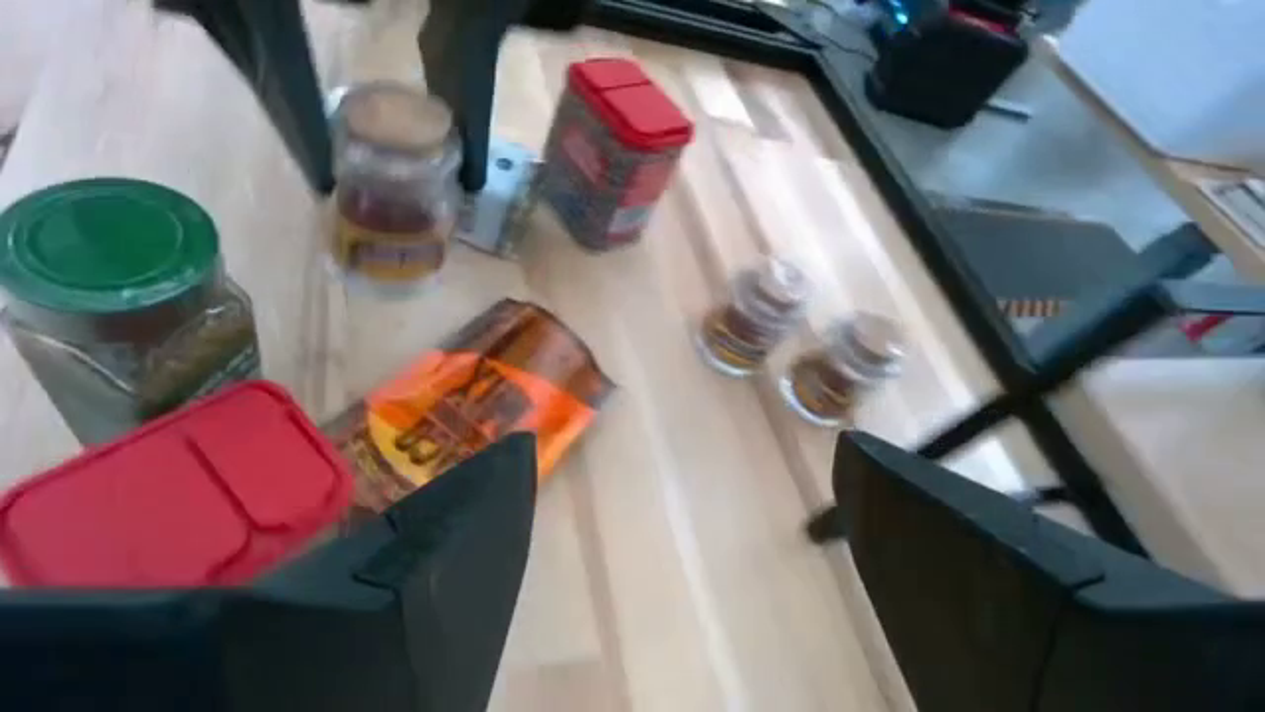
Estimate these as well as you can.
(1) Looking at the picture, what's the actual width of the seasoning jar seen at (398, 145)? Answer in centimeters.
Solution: About 3.2 centimeters.
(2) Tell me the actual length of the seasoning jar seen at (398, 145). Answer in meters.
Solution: About 0.058 meters.
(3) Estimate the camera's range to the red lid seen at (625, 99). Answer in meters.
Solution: About 0.320 meters.
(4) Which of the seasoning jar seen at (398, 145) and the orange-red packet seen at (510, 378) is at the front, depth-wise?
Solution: The seasoning jar.
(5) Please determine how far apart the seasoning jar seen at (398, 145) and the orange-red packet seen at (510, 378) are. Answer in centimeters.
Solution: About 12.0 centimeters.
